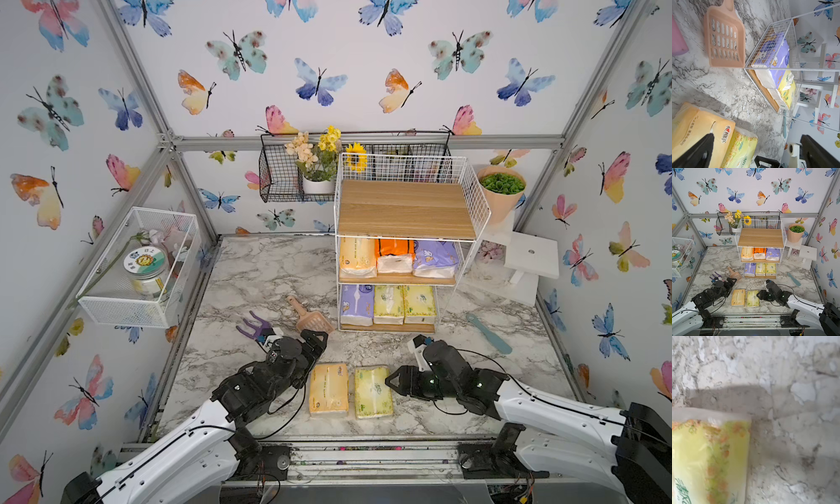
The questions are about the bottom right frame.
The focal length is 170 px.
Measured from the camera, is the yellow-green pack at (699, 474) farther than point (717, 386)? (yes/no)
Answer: no
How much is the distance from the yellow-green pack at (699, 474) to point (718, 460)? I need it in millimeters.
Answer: about 17mm
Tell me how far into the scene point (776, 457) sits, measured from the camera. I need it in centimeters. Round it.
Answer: about 14cm
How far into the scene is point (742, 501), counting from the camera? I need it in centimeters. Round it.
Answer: about 14cm
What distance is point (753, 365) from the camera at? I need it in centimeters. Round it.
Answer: about 14cm
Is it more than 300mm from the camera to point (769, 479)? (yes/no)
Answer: no
